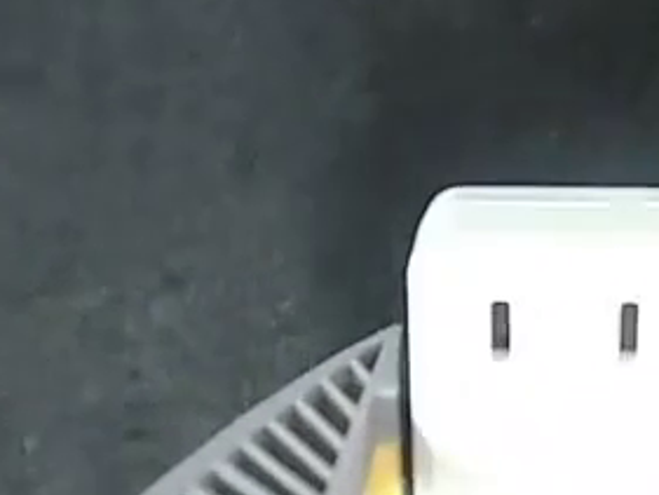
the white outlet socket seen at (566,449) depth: 10.4 cm
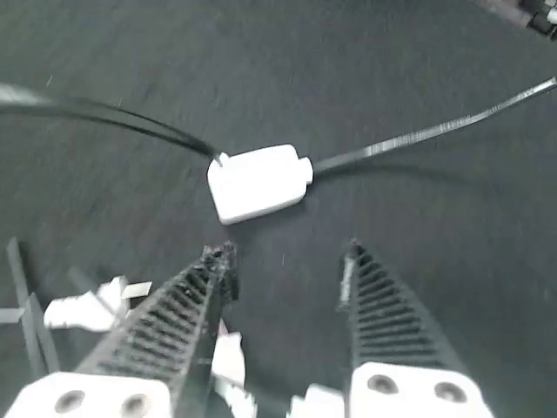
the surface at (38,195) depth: 21.7 cm
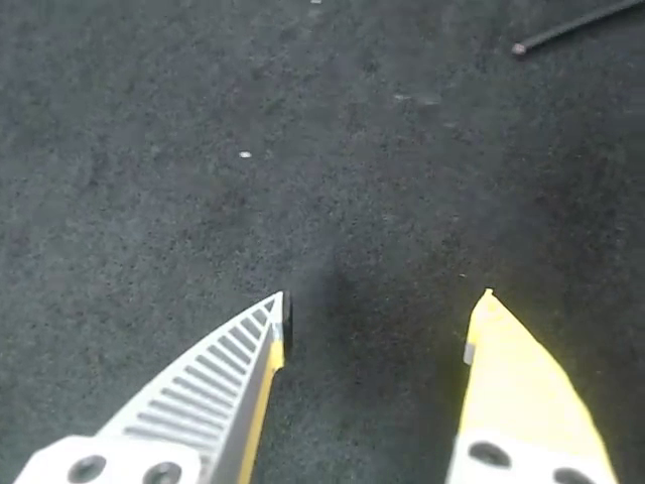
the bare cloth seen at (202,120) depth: 14.3 cm
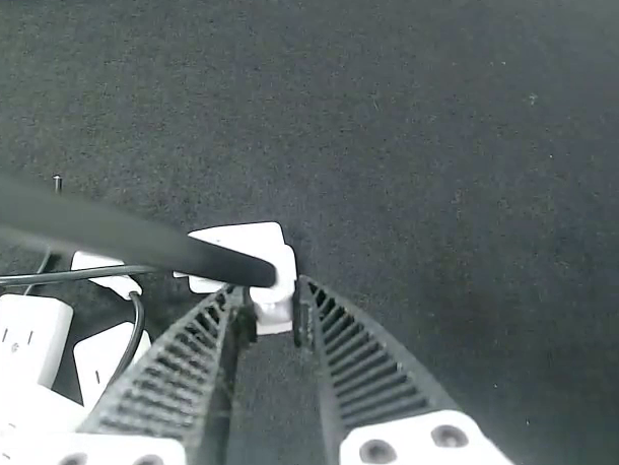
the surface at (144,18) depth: 33.7 cm
